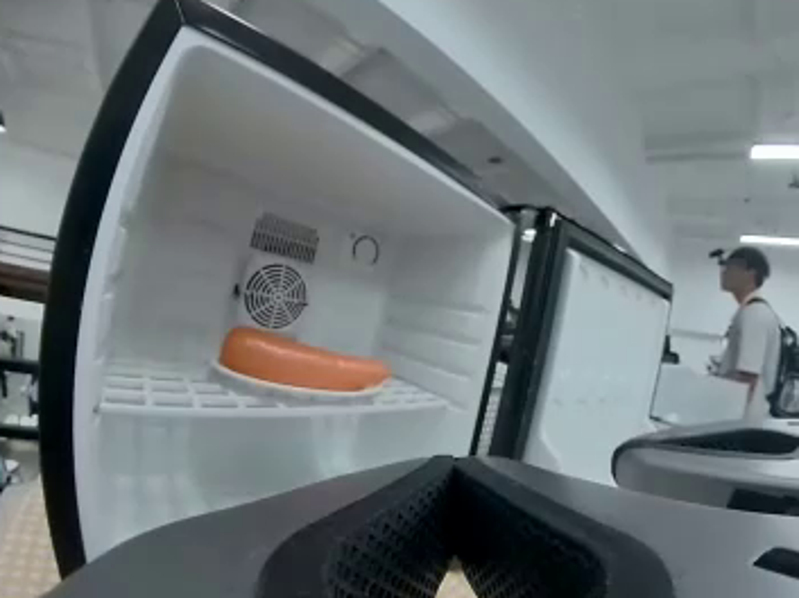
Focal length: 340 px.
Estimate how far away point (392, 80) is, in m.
2.98
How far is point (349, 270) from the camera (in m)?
0.49
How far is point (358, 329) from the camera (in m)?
0.51
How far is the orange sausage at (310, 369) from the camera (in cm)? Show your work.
True size ≈ 15.2 cm
Endpoints: (223, 345), (374, 388)
Apparent size = √((374 − 223)² + (388 − 345)²) = 157 px
Distance = focal length × true size / apparent size = 340 × 15.2 / 157 = 32.9 cm
